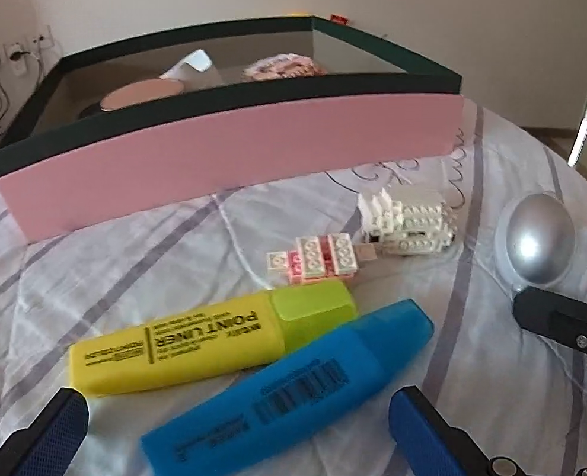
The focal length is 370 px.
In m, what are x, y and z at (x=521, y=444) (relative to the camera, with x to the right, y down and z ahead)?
(0.084, 0.066, 0.094)

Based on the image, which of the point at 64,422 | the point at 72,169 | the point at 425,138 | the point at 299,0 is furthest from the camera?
the point at 299,0

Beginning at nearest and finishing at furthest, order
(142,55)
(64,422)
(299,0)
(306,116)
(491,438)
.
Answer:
(64,422) → (491,438) → (306,116) → (142,55) → (299,0)

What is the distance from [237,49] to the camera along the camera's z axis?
356mm

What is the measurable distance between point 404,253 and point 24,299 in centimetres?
17.5

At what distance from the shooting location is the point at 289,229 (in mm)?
171

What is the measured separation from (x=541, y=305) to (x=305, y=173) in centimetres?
14.1

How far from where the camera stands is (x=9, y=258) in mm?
151

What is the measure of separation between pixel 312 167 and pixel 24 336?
17.1 cm

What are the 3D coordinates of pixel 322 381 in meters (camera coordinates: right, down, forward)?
(0.009, 0.041, 0.100)

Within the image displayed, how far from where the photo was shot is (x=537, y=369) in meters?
0.12

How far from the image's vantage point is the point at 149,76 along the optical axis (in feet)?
1.09

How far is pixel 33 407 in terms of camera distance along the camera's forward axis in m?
0.10

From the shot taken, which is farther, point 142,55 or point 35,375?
point 142,55

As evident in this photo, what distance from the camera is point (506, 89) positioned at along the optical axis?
1795 mm

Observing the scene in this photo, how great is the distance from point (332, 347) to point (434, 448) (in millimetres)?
45

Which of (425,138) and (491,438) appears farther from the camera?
(425,138)

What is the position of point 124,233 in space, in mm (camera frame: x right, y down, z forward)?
(-82, -4, 166)

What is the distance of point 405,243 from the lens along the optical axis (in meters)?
0.16

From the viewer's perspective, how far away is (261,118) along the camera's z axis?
17.7 cm

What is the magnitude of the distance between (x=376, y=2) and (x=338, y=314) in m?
1.54

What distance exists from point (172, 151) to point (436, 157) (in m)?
0.17
